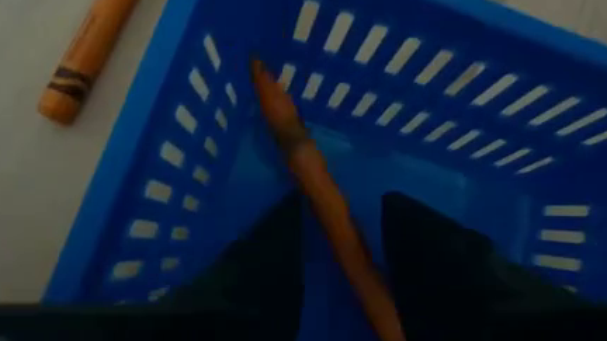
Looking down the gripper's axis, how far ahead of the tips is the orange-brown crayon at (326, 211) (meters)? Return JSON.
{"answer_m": 0.005}

